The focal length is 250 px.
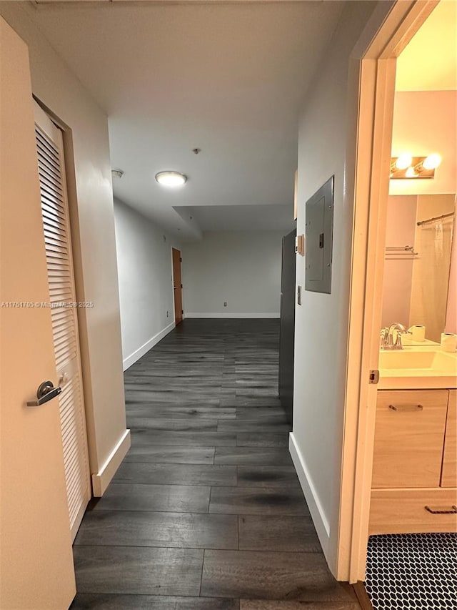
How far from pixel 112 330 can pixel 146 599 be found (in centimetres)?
135

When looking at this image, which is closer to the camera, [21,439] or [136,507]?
[21,439]

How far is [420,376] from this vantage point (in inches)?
46.1

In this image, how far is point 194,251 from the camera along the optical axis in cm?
758

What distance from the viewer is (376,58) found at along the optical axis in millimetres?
841

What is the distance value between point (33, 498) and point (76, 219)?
1219 mm

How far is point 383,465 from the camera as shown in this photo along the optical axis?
48.9 inches

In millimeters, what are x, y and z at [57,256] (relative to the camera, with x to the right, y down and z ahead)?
(-842, -239, 1250)

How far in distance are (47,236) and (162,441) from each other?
68.0 inches

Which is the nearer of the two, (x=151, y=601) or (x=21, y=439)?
(x=21, y=439)

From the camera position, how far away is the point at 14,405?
77 cm

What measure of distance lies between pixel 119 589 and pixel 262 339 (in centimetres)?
440

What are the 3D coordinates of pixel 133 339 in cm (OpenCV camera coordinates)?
(-146, 53, 393)

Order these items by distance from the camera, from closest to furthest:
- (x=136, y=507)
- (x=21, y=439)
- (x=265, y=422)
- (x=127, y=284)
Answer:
(x=21, y=439), (x=136, y=507), (x=265, y=422), (x=127, y=284)

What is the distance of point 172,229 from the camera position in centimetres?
567

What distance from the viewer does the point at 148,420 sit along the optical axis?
2391mm

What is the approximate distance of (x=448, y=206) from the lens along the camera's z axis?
62.8 inches

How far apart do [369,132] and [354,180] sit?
6.2 inches

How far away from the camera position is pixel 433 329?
5.55 feet

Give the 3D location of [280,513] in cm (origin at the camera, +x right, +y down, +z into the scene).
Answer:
(30, 118, 145)

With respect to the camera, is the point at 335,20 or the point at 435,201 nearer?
the point at 335,20

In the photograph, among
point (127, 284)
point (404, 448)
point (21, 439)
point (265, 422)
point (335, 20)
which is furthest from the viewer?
point (127, 284)

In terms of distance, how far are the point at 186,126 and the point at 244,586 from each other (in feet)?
8.37
